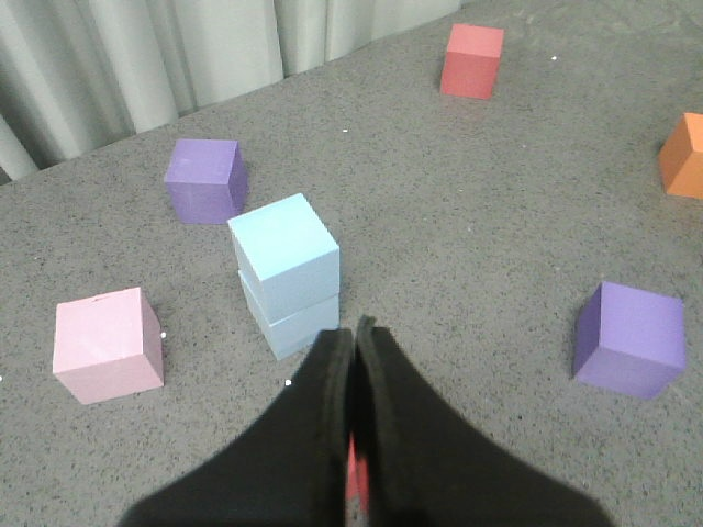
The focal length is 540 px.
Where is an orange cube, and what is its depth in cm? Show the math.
Pixel: (683, 156)
Endpoints: (680, 118), (680, 195)
Size in the image = 195 − 118 = 77 px
Physical size ≈ 8.0 cm
Distance from the camera = focal length × physical size / size in the image = 540 × 8.0 / 77 = 56.1 cm
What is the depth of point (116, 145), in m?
0.610
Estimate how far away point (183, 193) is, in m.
0.506
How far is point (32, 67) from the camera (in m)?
0.529
